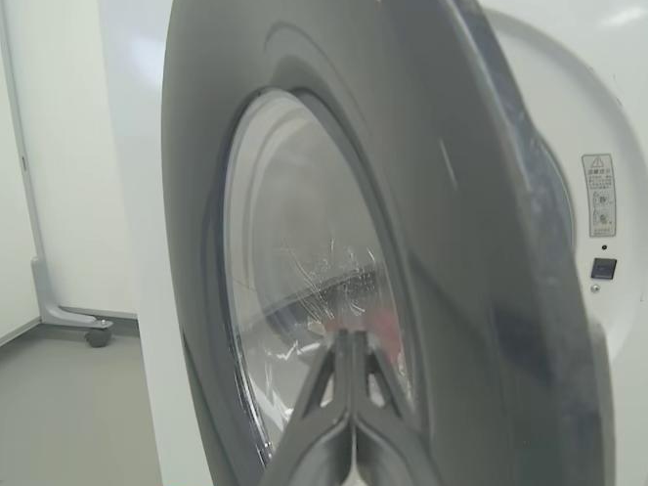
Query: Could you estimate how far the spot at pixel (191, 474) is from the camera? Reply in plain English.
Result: The z-distance from the camera to the spot at pixel (191, 474) is 57.8 centimetres.
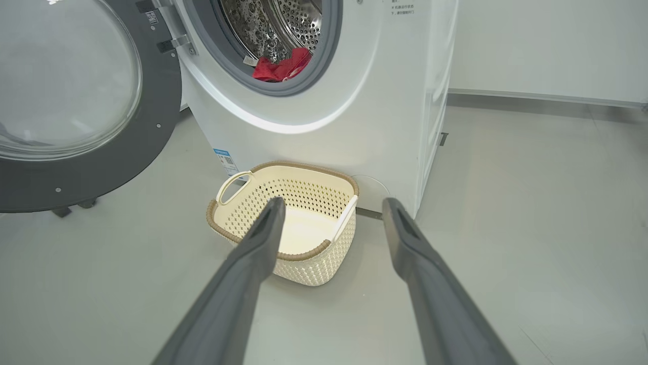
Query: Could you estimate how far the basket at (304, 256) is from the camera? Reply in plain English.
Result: The z-distance from the camera to the basket at (304, 256) is 43.9 centimetres.
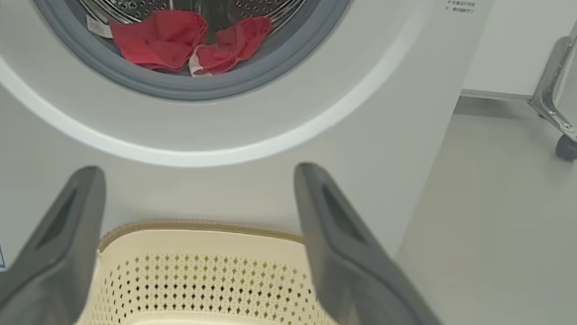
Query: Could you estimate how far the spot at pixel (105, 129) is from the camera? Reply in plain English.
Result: The z-distance from the camera to the spot at pixel (105, 129) is 51.4 centimetres.
